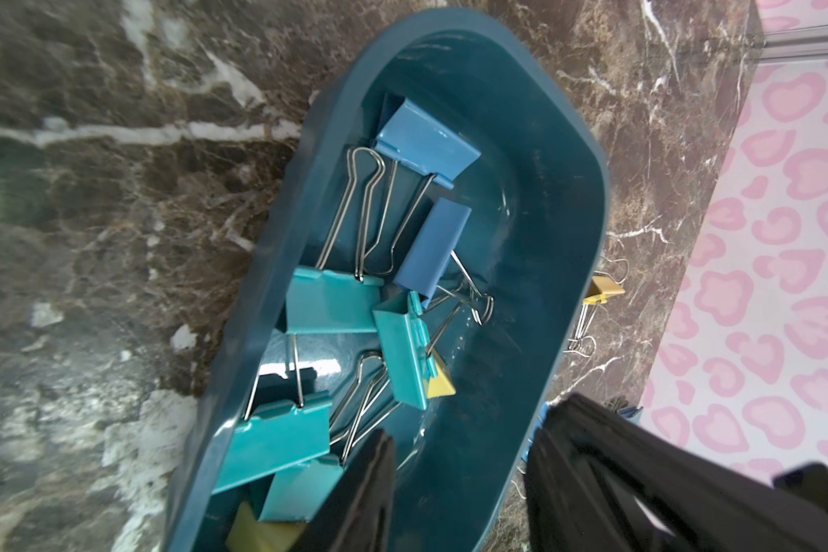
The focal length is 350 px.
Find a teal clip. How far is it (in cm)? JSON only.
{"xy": [283, 435], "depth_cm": 15.3}
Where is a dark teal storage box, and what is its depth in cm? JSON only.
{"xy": [448, 60], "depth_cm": 12.9}
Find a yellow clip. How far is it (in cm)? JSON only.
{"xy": [603, 289], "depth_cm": 32.3}
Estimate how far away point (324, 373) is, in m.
0.18
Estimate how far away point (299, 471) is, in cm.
16.7
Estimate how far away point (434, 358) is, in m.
0.20
